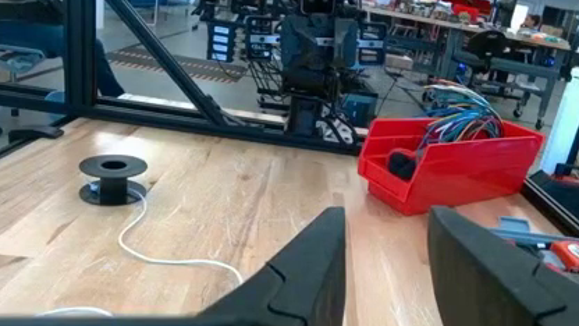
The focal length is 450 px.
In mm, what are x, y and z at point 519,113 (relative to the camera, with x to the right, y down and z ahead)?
(2180, -467, 4055)

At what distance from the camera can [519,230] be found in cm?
49.6

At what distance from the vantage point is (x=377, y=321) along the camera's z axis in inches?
14.38

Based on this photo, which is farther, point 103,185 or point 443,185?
point 443,185

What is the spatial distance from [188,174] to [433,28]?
3.965m

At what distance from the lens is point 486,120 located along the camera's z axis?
2.167 feet

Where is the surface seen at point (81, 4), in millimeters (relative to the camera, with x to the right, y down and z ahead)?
(-300, -231, 695)

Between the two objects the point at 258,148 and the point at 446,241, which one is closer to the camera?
the point at 446,241

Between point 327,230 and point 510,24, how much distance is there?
15.627 ft

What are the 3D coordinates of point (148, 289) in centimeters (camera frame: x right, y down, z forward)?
(-11.0, 9.9, 37.5)

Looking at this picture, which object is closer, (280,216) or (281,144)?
(280,216)

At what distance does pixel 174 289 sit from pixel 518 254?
341mm

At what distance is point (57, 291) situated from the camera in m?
0.359

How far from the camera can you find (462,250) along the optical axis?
79 millimetres

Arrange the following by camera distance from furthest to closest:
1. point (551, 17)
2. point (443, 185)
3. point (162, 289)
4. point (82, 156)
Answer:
1. point (551, 17)
2. point (82, 156)
3. point (443, 185)
4. point (162, 289)

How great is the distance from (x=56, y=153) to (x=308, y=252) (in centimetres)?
59.2

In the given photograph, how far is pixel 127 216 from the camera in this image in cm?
47.6

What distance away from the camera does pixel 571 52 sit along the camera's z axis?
3.785 m

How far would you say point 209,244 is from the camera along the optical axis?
44.4cm

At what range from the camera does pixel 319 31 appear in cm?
57.6

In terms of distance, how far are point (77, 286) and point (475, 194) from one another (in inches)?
19.27

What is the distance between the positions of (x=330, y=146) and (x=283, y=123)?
9.8 cm

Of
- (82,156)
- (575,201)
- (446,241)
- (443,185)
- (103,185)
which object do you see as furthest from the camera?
(575,201)
